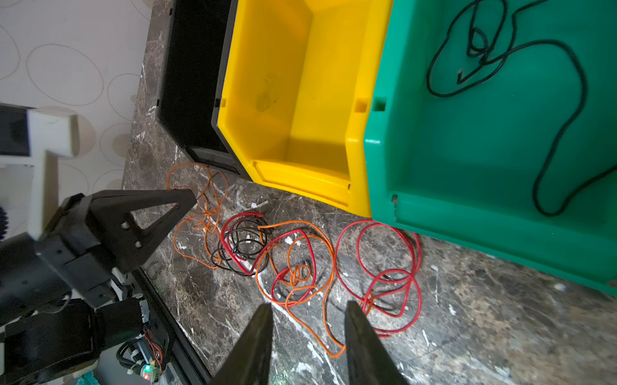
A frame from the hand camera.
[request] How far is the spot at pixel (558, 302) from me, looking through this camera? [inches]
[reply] About 4.8 inches from the camera.
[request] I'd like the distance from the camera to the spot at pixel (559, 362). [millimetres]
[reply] Maybe 119 millimetres.
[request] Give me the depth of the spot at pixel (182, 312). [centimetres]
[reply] About 33.7 centimetres.
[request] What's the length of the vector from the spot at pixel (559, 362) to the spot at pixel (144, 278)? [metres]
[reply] Around 0.548 metres, point to point.
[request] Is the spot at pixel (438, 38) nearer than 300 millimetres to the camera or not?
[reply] yep
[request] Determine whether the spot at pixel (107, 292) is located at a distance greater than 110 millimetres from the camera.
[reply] yep
